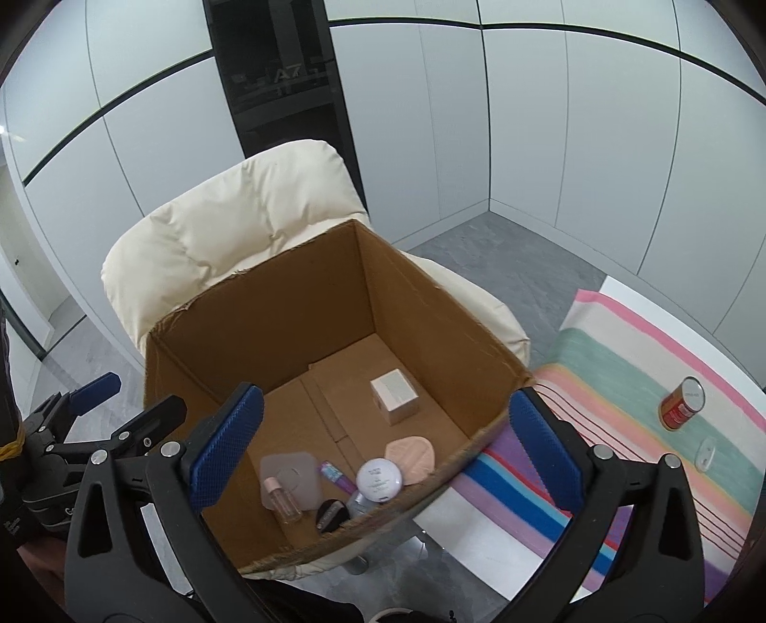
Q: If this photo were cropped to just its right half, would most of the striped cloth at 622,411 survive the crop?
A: yes
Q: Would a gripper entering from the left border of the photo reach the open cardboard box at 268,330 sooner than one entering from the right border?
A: yes
